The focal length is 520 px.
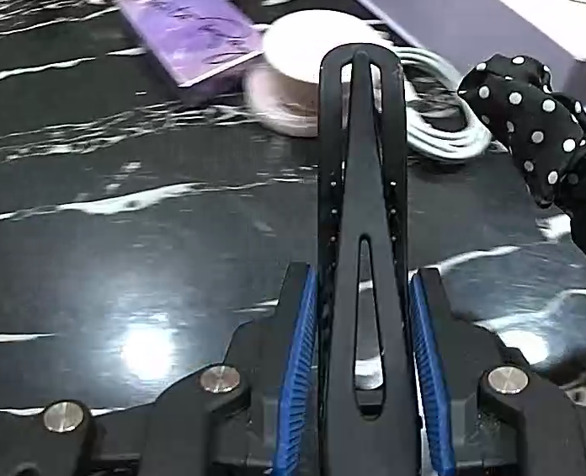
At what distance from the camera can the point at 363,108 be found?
0.12m

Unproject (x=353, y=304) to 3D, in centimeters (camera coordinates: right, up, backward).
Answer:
(1.2, -1.4, -10.8)

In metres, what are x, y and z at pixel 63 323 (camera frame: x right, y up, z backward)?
(-0.088, -0.035, -0.183)

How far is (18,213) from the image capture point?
0.21 m

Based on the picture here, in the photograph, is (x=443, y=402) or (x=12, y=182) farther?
(x=12, y=182)

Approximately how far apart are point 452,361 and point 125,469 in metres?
0.06

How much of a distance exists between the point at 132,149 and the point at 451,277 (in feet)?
0.48

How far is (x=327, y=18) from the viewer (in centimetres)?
22.0

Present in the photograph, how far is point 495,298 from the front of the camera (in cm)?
18.9

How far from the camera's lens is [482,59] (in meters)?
0.22

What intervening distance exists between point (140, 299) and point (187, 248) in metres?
0.03

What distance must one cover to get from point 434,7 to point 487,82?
0.13 m

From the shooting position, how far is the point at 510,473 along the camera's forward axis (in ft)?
0.22

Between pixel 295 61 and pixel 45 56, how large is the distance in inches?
6.02

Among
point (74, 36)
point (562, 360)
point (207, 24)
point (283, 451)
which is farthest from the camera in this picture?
point (74, 36)

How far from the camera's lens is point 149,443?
0.236ft

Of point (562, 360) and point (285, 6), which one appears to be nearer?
point (562, 360)

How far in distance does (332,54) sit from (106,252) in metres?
0.13

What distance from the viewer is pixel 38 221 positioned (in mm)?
204

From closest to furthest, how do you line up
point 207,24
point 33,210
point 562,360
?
point 562,360, point 33,210, point 207,24

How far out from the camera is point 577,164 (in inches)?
4.52

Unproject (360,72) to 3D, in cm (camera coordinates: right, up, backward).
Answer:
(1.6, 4.0, -11.9)

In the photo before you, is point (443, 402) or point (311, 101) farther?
point (311, 101)
